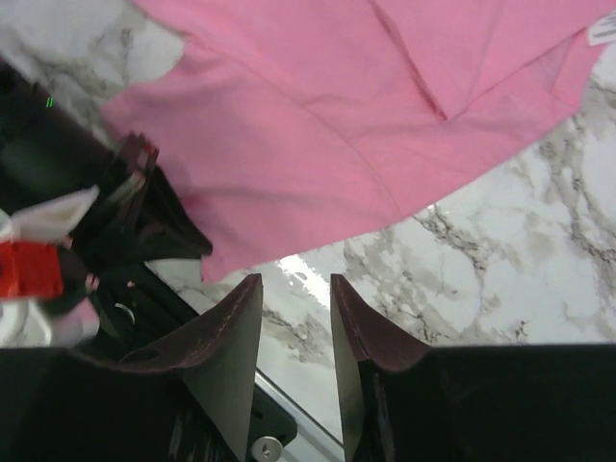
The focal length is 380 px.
Prompt: If the left half of the photo were blacked out, could you still see the white label at (x=602, y=33)?
Response: yes

Prompt: Gripper's leading side when heading for the white label at (x=602, y=33), camera view: right or left?
Response: right

